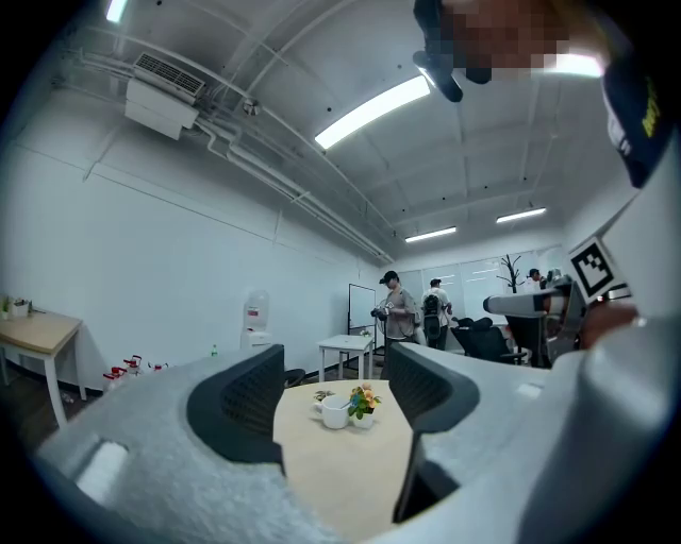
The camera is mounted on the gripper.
What is the depth value of the spot at (x=348, y=256)? Answer: About 3.89 m
Depth reading at the spot at (x=339, y=209)? Answer: About 3.51 m
Find the distance between the spot at (x=201, y=260) and the camera. Answer: About 1.45 m
For this image, determine the depth of the spot at (x=218, y=158). Answer: About 1.62 m
Depth reading at the spot at (x=460, y=198)? Answer: About 3.20 m
Relative to the camera, is the spot at (x=468, y=268) nearer than the spot at (x=327, y=312)? Return a boolean. Answer: False
